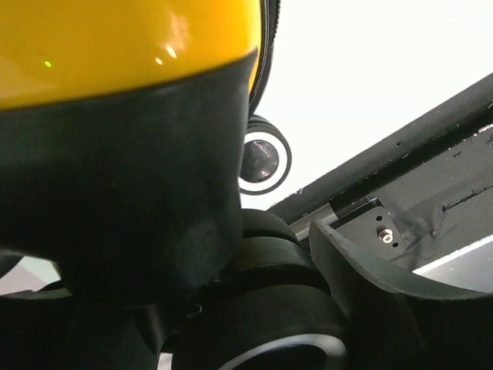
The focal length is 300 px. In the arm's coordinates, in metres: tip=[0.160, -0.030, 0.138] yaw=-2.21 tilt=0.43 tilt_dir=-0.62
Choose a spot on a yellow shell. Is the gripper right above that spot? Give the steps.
Yellow shell: at (115, 46)
Spot straight below the gripper: (247, 153)
Error right in the picture ≈ -0.017 m
Error up in the picture ≈ 0.080 m
Picture right, in the arm's axes = (cos(yaw), sin(yaw)) = (cos(-2.21), sin(-2.21)) = (-0.597, -0.803)
Picture up, in the arm's axes = (-sin(yaw), cos(yaw)) = (0.803, -0.597)
Move = error right * picture right + error up * picture up = -0.017 * (-0.597, -0.803) + 0.080 * (0.803, -0.597) = (0.074, -0.034) m
Goal = tip + move = (0.160, -0.030) + (0.074, -0.034) = (0.234, -0.064) m
Length of the move = sqrt(0.074^2 + (-0.034)^2) = 0.081 m
Lined up (within 0.02 m)? 0.081 >= 0.02, so no
